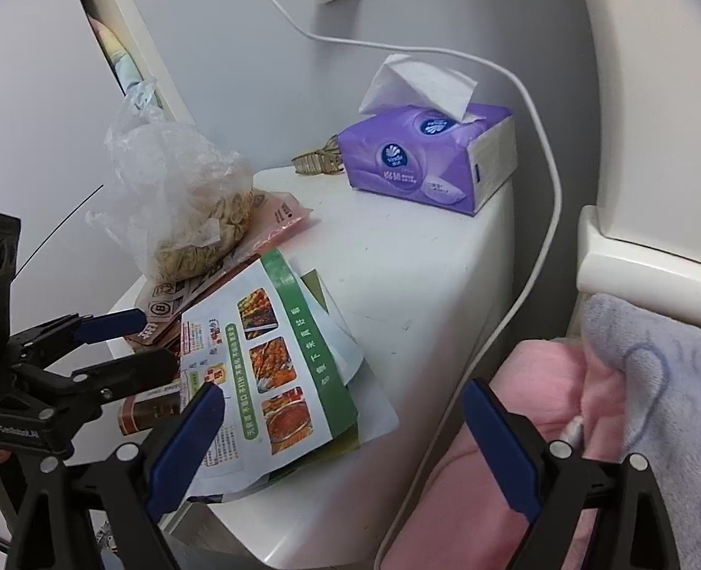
Can you measure the spot at <190, 68> to the spot at <591, 430>, in centimeters? Answer in JSON.
Answer: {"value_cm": 61.6}
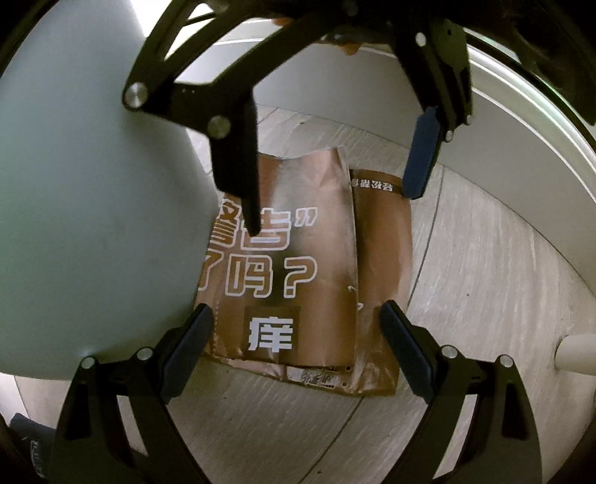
Can you measure the spot at <379, 349> to the spot at <431, 201>, in centimeters? Answer in JSON.
Answer: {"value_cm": 13.5}
